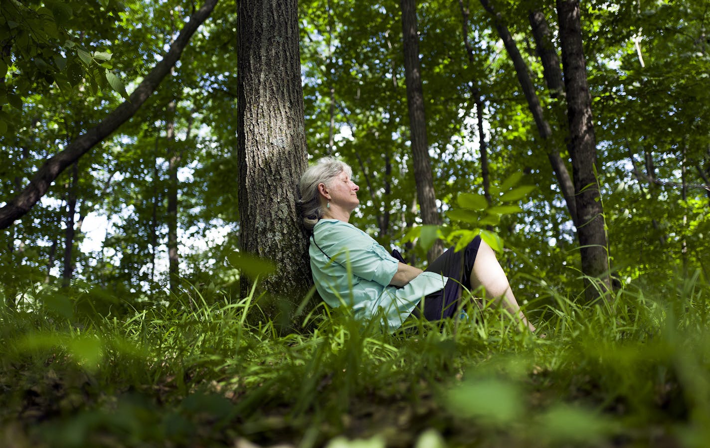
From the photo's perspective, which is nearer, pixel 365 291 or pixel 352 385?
pixel 352 385

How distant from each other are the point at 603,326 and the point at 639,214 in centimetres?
798

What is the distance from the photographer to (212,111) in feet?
33.6

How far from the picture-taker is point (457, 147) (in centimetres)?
1317

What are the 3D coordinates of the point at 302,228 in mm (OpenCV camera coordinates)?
(-347, 33, 3133)

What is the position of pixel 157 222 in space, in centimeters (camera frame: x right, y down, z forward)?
(-470, -5, 1123)

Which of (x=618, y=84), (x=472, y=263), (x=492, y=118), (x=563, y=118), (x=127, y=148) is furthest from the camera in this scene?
(x=127, y=148)

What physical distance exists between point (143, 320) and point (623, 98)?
21.7ft

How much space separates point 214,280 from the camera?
11.1 ft

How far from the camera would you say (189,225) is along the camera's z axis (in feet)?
44.5

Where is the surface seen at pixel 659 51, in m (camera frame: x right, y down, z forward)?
(7.54, -4.27, 11.66)

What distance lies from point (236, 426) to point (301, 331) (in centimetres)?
150

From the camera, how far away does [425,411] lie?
1196mm

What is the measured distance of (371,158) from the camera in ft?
42.3

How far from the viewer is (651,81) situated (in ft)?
21.0

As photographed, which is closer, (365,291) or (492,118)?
(365,291)

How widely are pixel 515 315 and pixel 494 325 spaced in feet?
0.32

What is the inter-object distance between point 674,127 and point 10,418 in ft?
25.4

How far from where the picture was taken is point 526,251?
9.65 metres

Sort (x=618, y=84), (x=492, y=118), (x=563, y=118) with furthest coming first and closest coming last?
(x=492, y=118)
(x=618, y=84)
(x=563, y=118)

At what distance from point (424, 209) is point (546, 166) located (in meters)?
3.41

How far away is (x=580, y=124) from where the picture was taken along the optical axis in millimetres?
4043

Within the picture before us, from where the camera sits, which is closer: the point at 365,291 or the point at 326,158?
the point at 365,291
